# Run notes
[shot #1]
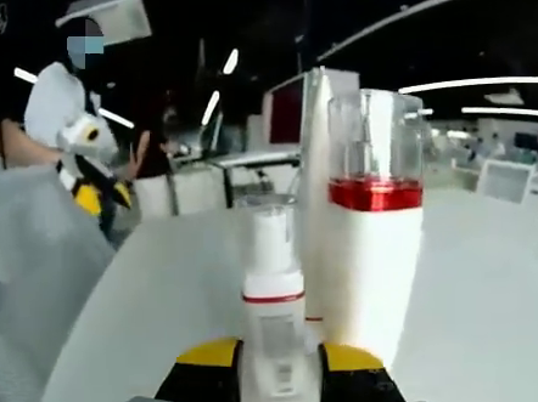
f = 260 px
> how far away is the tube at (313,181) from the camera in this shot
roughly 0.136m
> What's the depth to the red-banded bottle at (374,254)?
roughly 0.097m
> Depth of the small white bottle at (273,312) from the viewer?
roughly 0.105m
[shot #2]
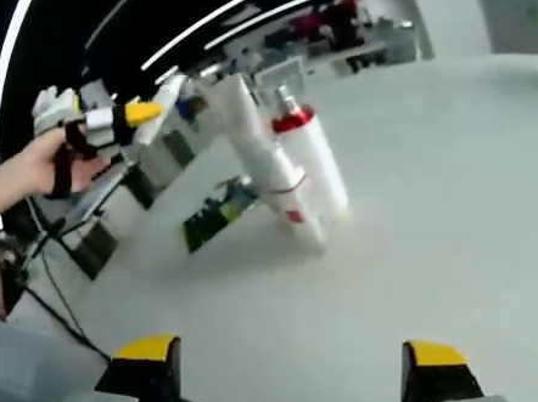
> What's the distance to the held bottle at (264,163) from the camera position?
roughly 0.222m
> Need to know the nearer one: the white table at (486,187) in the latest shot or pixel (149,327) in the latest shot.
the white table at (486,187) in the latest shot
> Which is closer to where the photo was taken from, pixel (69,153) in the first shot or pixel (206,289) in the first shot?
pixel (206,289) in the first shot
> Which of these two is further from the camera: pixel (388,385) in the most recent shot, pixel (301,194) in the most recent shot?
pixel (301,194) in the most recent shot
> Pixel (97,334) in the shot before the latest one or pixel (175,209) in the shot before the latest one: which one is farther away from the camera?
pixel (175,209) in the shot before the latest one
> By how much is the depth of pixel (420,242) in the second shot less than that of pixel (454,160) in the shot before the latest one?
2.089m
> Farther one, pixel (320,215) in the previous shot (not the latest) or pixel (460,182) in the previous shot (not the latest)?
pixel (460,182) in the previous shot (not the latest)
